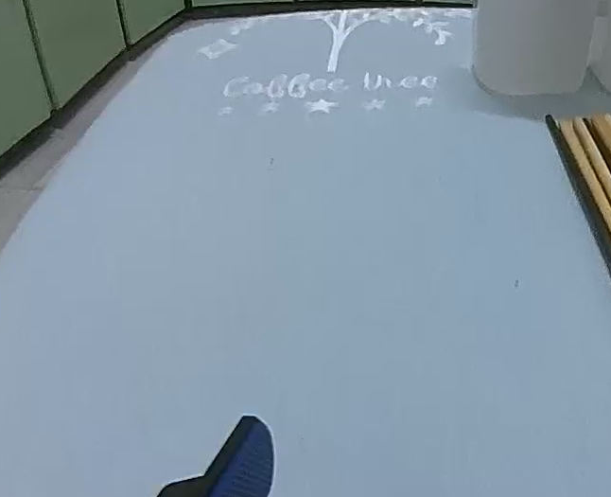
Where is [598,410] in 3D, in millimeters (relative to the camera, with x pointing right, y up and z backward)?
(85, -48, -150)

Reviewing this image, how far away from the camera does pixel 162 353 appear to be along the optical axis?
19.5 cm

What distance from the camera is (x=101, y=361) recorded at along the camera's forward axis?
196mm

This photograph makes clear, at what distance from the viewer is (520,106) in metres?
0.296

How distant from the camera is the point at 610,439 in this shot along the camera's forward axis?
0.467 ft

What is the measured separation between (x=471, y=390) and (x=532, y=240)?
7.6 cm

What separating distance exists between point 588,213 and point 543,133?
6.9 cm

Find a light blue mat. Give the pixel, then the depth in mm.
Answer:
[305, 303], 204 mm

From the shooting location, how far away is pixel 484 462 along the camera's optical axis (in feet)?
0.480

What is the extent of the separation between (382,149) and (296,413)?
0.148 m

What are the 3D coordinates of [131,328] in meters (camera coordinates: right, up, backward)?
(-0.065, -0.028, -0.206)

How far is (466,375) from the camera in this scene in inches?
6.69

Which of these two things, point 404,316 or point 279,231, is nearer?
point 404,316

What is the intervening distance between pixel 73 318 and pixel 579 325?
0.187 m

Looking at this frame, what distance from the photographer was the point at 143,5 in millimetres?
1900

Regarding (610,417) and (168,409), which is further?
(168,409)

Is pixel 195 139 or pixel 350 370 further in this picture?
pixel 195 139

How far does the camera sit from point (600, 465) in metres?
0.137
